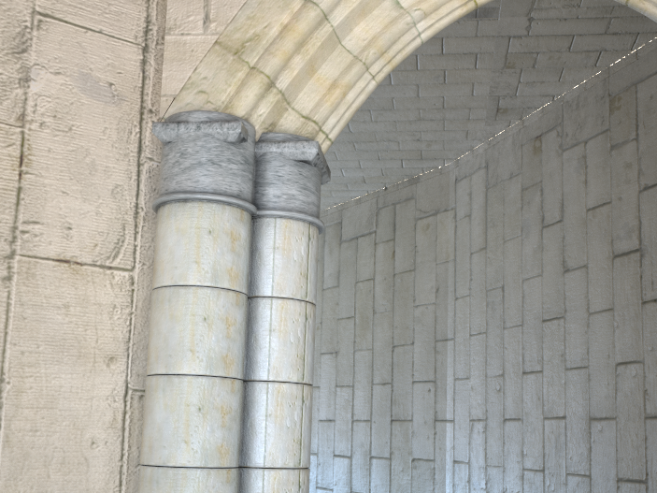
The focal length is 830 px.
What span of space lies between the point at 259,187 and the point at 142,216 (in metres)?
0.35

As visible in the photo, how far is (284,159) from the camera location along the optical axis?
2379 mm

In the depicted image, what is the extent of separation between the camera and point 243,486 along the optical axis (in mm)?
2177

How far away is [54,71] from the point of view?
7.69ft

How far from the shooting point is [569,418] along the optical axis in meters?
5.30

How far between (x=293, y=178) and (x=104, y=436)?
89cm

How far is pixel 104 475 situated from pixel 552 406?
12.9 feet

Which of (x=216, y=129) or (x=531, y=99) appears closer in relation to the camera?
(x=216, y=129)

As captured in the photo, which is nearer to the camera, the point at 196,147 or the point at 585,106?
the point at 196,147

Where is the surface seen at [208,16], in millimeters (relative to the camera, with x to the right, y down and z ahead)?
(-336, -645, 2398)

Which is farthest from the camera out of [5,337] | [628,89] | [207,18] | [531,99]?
[531,99]

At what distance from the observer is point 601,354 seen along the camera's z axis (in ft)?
16.7

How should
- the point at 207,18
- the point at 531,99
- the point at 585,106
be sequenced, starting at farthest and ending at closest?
the point at 531,99
the point at 585,106
the point at 207,18

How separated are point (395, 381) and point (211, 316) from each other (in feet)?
18.0

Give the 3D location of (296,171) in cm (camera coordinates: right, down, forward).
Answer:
(-9, -21, 238)

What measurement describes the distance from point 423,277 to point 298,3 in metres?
5.18

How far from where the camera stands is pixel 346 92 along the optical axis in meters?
2.48

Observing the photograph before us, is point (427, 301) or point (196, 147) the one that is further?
point (427, 301)

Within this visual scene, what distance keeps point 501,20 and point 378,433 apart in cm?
406

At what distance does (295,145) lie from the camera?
93.5 inches

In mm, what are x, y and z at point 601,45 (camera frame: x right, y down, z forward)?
(1671, -1225, 5141)

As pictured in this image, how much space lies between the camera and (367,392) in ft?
25.5

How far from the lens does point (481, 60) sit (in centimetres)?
540
